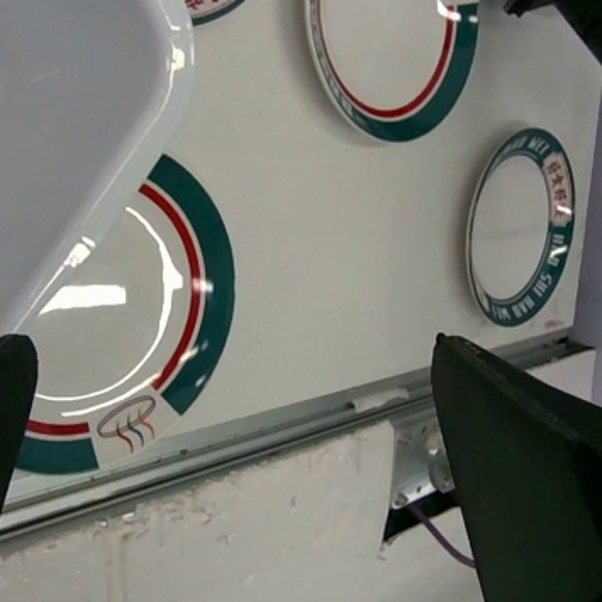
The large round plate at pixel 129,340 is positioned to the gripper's left.
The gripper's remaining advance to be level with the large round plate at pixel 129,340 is 0.15 m.
